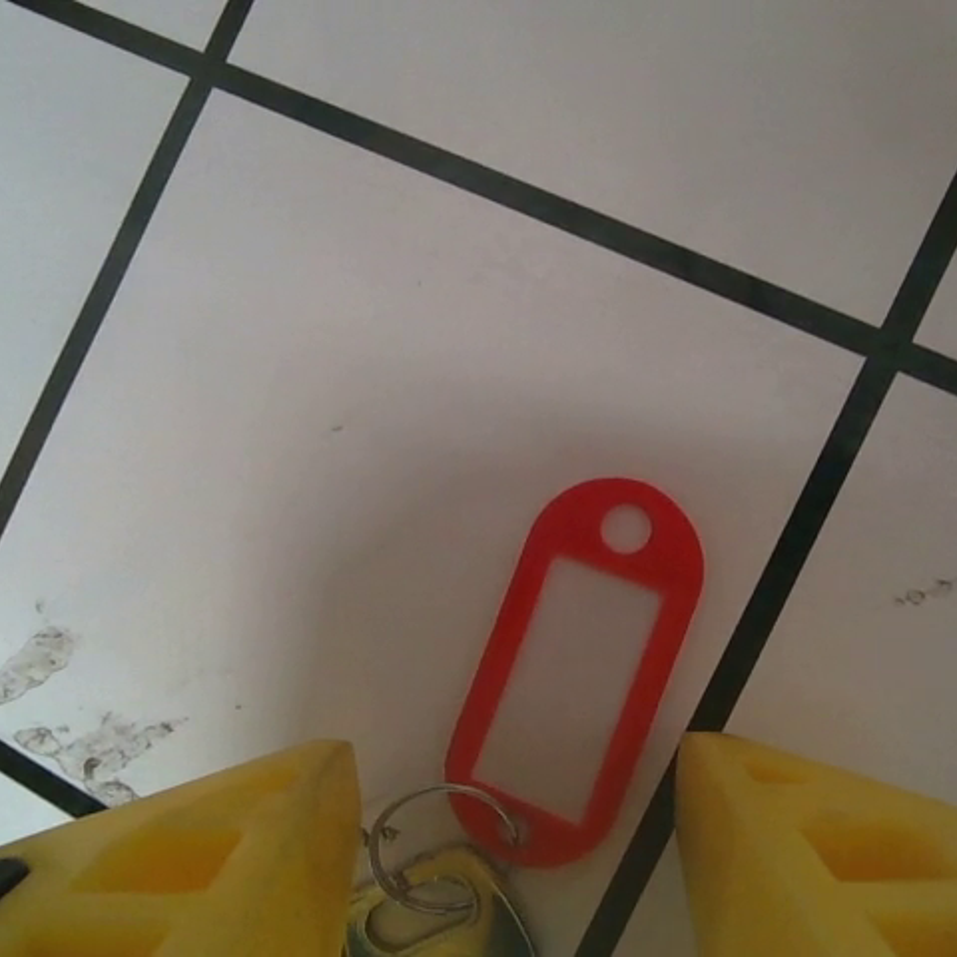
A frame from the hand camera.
(1) What forward distance along the gripper's pointing direction separates the fingertips from the keys at column 579, row 668 in centimetres? No need to be exact.
Solution: 1
